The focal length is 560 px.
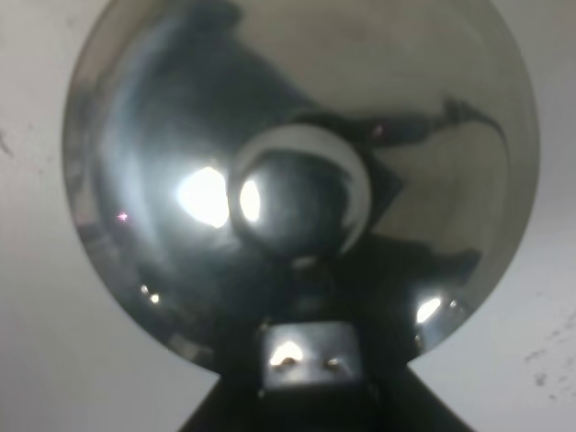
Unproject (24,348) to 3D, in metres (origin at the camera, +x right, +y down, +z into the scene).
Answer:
(-0.110, 0.056, 0.237)

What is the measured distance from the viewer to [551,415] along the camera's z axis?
0.239 metres

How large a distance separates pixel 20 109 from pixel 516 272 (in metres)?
0.199

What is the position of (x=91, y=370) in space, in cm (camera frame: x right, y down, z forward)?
(-8.3, 6.6, 23.9)

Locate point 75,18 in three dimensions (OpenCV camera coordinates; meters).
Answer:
(-0.075, -0.070, 0.201)

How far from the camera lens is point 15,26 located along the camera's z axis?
0.202m

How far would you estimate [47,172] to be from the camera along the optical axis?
0.216m

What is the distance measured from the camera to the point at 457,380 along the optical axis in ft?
0.773

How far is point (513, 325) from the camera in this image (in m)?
0.228

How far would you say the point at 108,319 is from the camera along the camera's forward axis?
23.2 cm

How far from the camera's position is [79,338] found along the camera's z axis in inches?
9.24

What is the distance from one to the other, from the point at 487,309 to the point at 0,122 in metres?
0.202

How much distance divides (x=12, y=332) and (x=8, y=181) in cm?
6.4

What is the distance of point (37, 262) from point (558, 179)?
204 mm

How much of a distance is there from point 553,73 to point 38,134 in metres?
0.189

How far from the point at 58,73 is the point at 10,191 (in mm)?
50

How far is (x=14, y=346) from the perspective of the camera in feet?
0.776

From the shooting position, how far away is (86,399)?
0.242 metres
